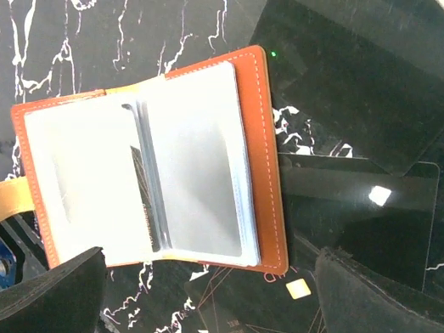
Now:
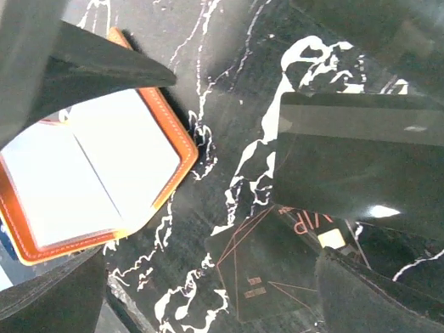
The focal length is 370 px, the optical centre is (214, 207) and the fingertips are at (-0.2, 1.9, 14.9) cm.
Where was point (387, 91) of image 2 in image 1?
[335, 154]
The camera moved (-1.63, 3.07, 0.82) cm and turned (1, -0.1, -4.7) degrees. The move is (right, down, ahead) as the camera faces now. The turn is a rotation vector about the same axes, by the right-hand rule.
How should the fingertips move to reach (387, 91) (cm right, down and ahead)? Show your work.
Match in image 1: (335, 154)
Lens distortion: small
With the camera's turn undone = (335, 154) rotated by (-1, 0.1, 4.7) degrees = (339, 171)
Parallax in y = 171 − 91 = 80 px
Pixels from centre = 171 − 207 = -36 px
Depth = (focal length × move down − pixels from centre × move ahead) ÷ parallax = (370 × 3.07 − (-36) × 0.82) ÷ 80 = (1135.9 − (-29.52)) ÷ 80 = 1165.42 ÷ 80 = 14.6 cm
Right of the camera = (x − centre x) × depth ÷ focal length = (387 − 214) × 14.6 ÷ 370 = 6.8 cm
Down from the camera = (y − centre y) × depth ÷ focal length = (91 − 207) × 14.6 ÷ 370 = -4.6 cm
From the fingertips = (right, down, depth) − fingertips = (6.8, -4.6, 14.6) − (-0.2, 1.9, 14.9) = (7.0, -6.5, -0.3) cm
Would the fingertips close on that exact spot? no
